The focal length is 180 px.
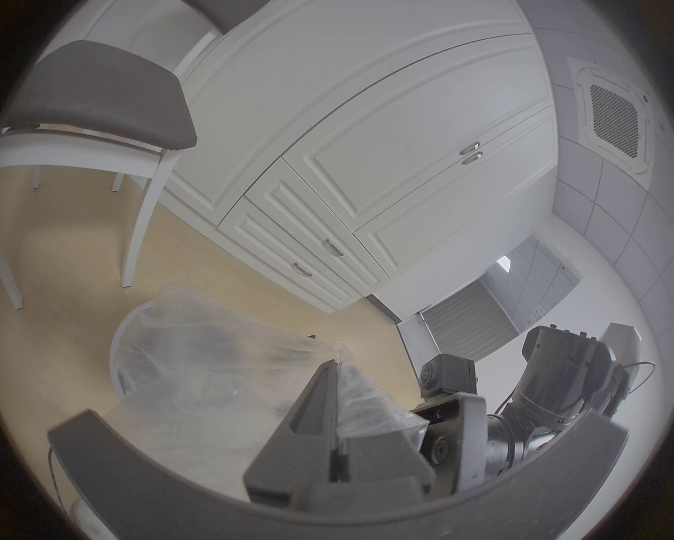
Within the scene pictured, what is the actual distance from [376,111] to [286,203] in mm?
425

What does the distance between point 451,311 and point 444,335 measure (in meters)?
0.968

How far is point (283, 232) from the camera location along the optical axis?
0.688 meters

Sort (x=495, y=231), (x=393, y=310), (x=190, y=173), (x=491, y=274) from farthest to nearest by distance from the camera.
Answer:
1. (x=491, y=274)
2. (x=393, y=310)
3. (x=495, y=231)
4. (x=190, y=173)

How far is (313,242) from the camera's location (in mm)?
736

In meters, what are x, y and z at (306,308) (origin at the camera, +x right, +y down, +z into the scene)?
(-0.167, 0.203, 0.982)

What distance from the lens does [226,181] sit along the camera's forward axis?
1.684 ft

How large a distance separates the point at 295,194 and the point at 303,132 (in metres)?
0.202

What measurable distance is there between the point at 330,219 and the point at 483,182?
72.4 centimetres

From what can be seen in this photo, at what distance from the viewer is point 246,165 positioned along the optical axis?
0.494 metres

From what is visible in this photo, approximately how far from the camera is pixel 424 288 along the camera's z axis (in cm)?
207.5

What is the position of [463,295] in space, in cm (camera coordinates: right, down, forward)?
(474.3, 89.3, 597.4)

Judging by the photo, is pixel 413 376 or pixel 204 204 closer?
pixel 204 204

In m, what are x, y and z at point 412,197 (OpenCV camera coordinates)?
(0.301, -0.294, 0.664)

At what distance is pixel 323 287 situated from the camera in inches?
36.96

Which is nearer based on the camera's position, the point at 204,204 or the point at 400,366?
the point at 204,204

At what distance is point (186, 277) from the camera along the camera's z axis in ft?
1.607

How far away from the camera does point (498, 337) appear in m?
4.325

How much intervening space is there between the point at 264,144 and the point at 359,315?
4.708 feet

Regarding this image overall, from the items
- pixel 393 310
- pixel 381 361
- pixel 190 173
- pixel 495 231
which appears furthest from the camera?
pixel 393 310

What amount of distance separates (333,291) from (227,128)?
83.7 centimetres

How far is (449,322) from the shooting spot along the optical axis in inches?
227.44
